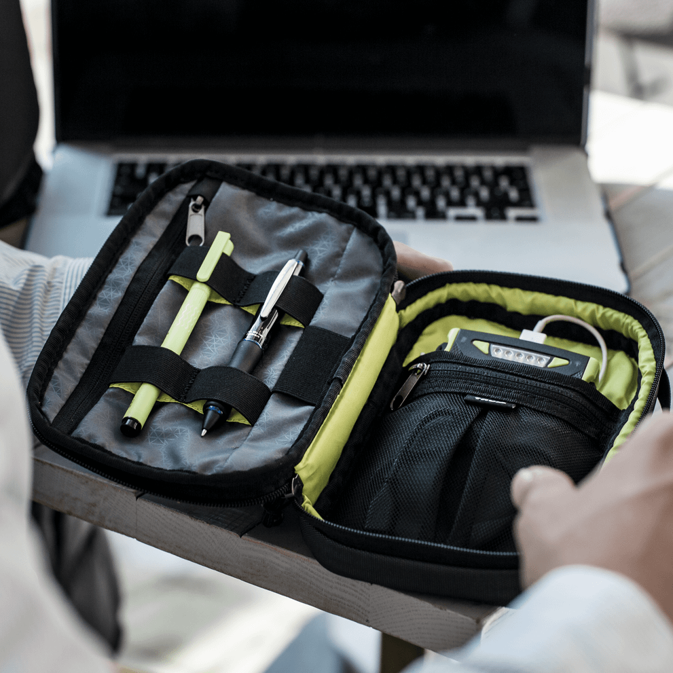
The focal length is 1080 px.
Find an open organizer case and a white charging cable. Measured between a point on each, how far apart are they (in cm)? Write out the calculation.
Open organizer case: pixel (337, 384), depth: about 54.4 cm
White charging cable: pixel (542, 336), depth: about 59.1 cm
Gap across the image: about 11.5 cm
Depth gap = 59.1 - 54.4 = 4.7 cm
Straight-line distance = sqrt(gap across the image^2 + depth gap^2) = sqrt(11.5^2 + 4.7^2) = 12.4 cm
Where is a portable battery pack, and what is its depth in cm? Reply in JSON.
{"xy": [521, 353], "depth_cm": 57.6}
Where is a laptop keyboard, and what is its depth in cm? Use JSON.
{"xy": [382, 189], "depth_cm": 76.4}
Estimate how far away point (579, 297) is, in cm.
58.9
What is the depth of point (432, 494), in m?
0.521
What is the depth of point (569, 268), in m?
0.692
